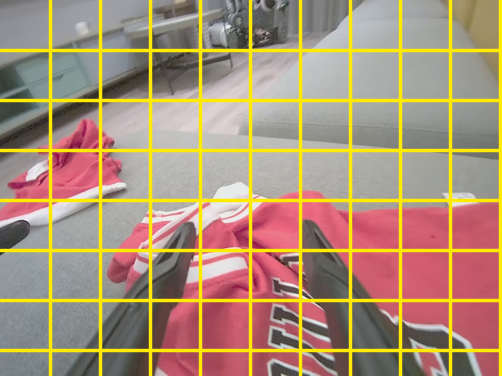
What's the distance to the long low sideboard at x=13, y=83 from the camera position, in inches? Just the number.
67.3

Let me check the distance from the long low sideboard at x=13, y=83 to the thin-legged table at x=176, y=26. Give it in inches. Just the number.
46.4

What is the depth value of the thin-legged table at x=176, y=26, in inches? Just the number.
75.1

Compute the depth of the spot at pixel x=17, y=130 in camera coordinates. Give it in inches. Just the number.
77.5

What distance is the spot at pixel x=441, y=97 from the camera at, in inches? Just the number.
20.1

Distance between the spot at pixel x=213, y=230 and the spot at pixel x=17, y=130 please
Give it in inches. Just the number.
101.4

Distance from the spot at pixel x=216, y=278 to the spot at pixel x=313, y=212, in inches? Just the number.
3.8

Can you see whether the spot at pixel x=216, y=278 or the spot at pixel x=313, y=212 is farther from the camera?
spot at pixel x=313, y=212

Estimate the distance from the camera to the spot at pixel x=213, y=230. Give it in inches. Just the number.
7.7

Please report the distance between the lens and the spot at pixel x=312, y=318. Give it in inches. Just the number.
6.2

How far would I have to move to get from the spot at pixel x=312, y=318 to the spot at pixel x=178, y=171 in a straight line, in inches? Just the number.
11.3

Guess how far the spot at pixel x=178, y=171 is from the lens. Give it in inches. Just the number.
15.0

